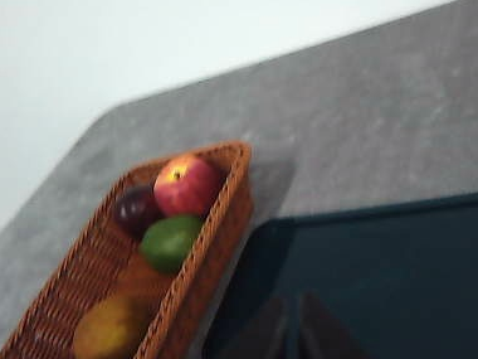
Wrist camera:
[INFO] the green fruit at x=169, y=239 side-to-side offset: Left 11 centimeters.
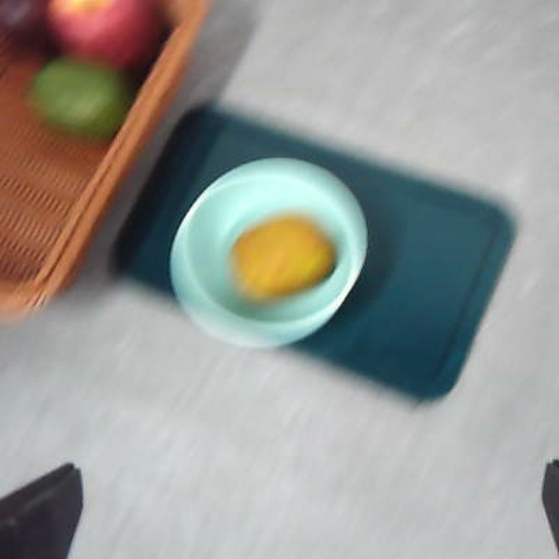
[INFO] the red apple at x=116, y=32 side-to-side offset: Left 14 centimeters.
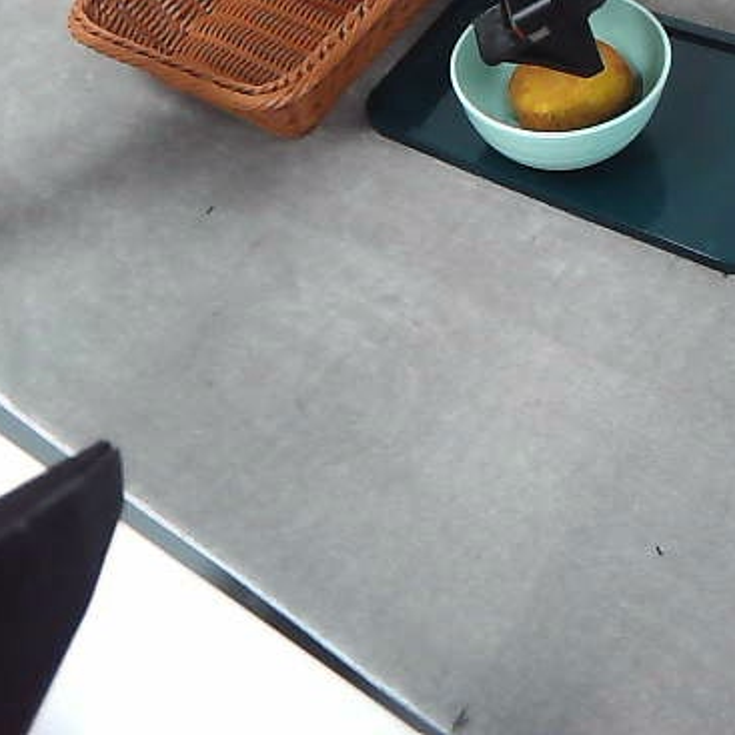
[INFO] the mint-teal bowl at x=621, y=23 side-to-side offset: Right 10 centimeters.
